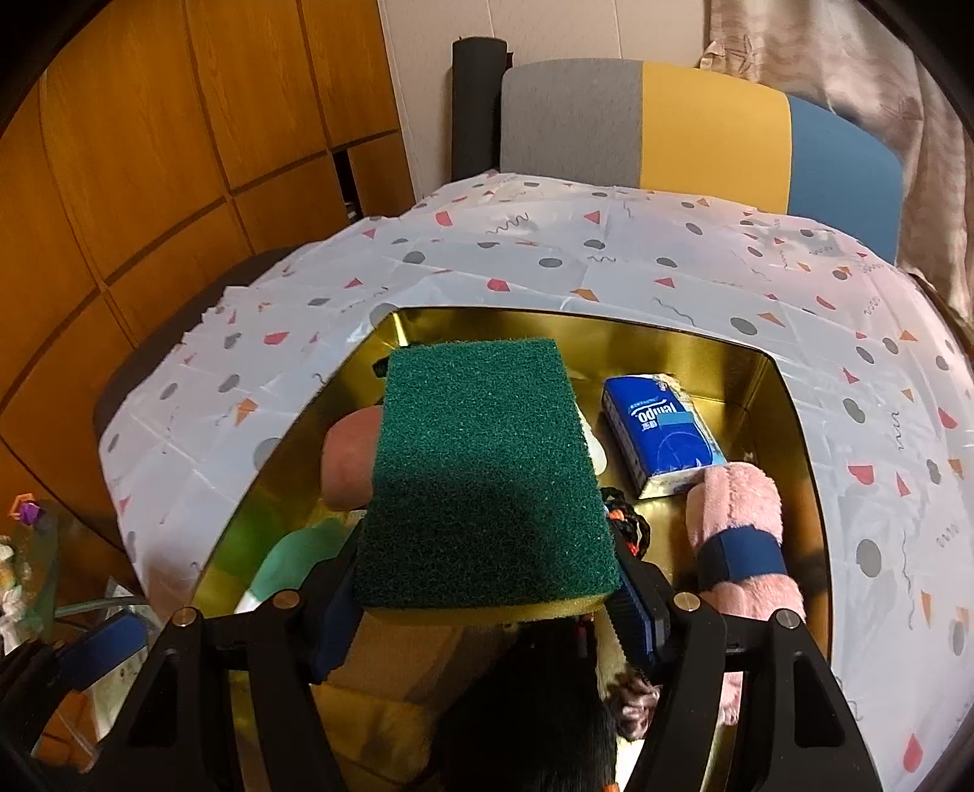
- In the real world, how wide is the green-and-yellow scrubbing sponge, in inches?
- approx. 2.6 inches
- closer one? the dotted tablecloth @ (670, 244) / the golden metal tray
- the golden metal tray
